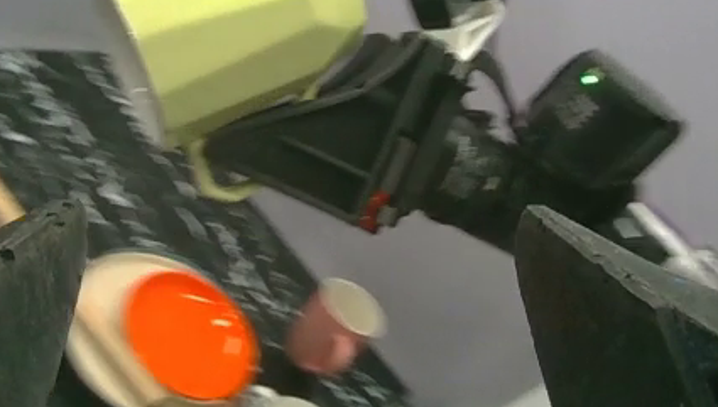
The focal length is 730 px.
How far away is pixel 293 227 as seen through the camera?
43.50 inches

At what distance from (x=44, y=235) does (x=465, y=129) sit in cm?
28.1

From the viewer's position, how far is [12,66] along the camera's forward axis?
3.197ft

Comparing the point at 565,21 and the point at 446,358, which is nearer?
the point at 565,21

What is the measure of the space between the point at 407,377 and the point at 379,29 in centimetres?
48.5

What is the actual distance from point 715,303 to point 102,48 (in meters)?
1.164

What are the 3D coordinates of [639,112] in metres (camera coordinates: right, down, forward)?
(0.136, -0.045, 0.362)

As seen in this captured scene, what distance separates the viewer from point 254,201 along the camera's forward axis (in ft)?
3.696

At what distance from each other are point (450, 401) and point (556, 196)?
2.231 ft

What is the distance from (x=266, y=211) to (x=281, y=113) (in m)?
0.797

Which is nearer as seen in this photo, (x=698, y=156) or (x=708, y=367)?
(x=708, y=367)

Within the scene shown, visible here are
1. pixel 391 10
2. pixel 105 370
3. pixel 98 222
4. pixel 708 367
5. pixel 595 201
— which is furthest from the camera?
pixel 391 10

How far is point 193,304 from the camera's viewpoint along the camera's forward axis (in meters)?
0.797

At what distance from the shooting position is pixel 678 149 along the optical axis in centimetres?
83.7

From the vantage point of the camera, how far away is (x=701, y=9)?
2.639 feet

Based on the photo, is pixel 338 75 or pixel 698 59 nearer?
pixel 338 75

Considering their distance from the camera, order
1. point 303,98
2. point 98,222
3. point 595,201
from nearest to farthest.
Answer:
1. point 303,98
2. point 595,201
3. point 98,222

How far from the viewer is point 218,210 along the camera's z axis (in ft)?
3.437

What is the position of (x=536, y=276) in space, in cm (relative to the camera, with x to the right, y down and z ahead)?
(3.3, 1.3, 14.2)

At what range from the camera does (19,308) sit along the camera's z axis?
0.115 meters

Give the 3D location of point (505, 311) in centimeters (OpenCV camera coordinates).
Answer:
(18.6, 13.5, 96.2)

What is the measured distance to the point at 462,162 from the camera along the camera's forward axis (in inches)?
14.91

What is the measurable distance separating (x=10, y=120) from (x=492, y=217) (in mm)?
725
